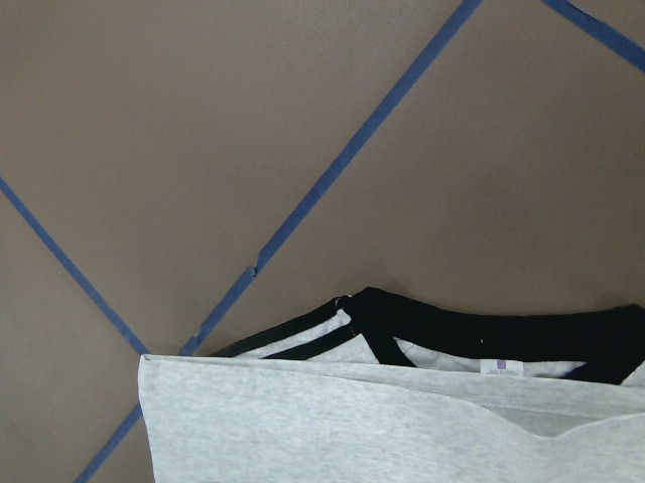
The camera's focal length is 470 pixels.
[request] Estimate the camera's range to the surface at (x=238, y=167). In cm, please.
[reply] That's 36.0 cm.
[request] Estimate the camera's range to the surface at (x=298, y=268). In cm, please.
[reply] That's 34.5 cm.
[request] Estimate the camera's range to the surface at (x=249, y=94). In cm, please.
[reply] That's 35.6 cm.
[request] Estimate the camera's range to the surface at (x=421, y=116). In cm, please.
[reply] That's 31.2 cm.
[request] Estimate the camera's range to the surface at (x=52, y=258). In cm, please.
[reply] That's 43.0 cm.
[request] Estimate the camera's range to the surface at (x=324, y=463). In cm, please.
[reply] That's 32.6 cm.
